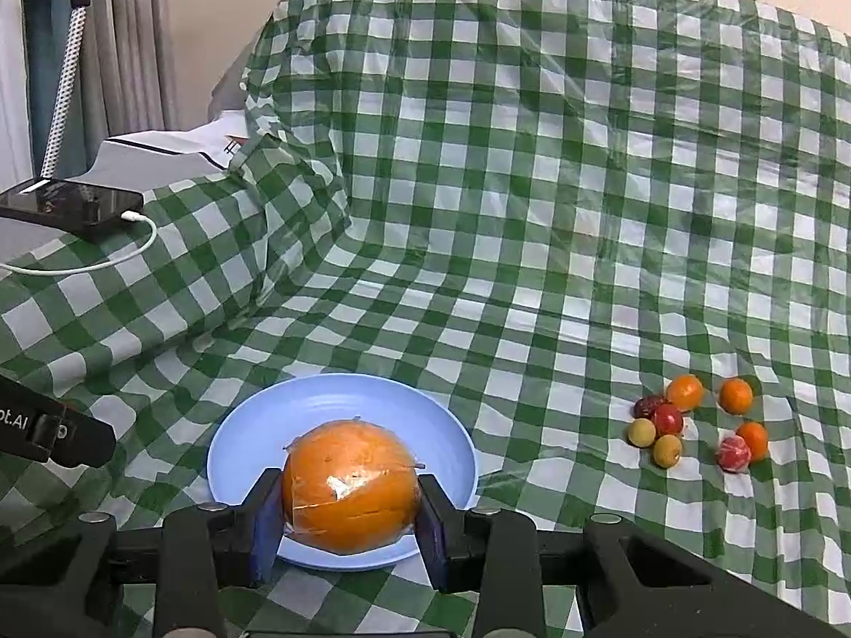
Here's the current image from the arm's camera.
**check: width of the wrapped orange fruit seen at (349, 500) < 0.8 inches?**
No

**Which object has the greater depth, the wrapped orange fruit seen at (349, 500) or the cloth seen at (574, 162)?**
The cloth

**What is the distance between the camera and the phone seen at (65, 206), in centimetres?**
42.9 centimetres

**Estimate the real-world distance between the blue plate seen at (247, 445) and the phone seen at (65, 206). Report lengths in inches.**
10.7 inches

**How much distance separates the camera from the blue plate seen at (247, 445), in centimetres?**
41.4 centimetres

